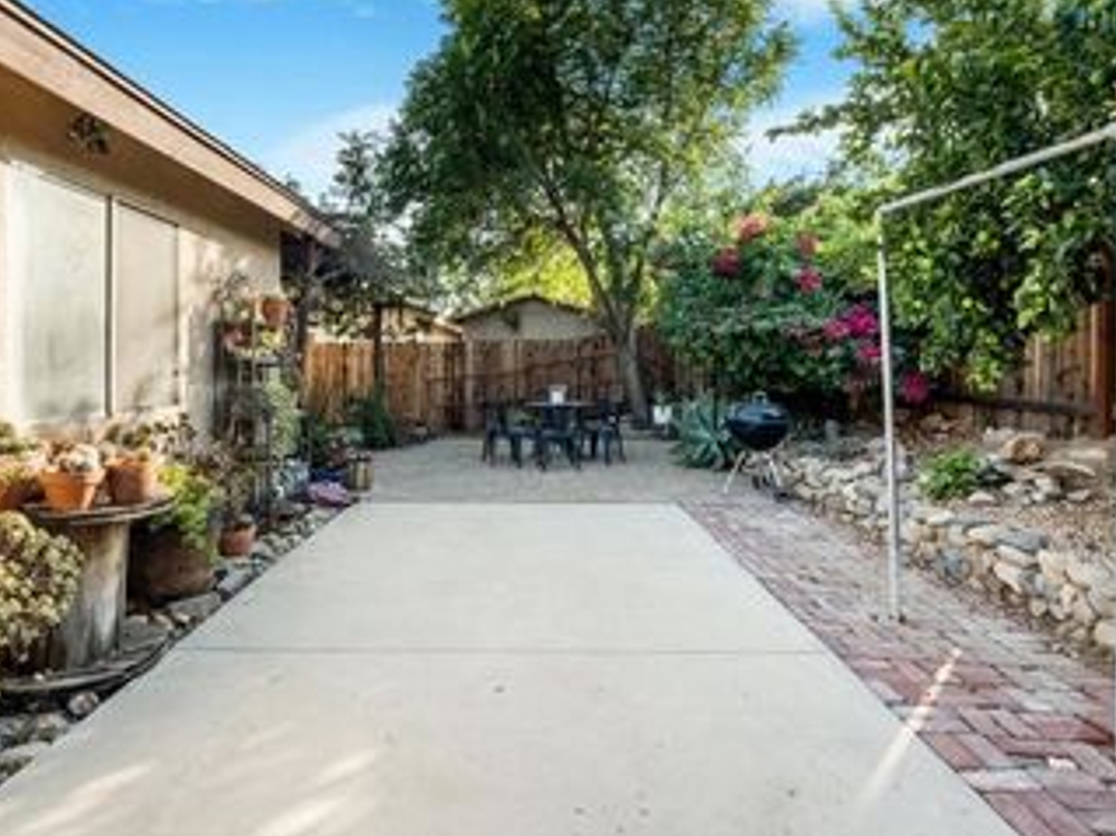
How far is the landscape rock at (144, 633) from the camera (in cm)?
376.2
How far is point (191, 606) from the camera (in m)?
4.123
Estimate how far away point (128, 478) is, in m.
3.572
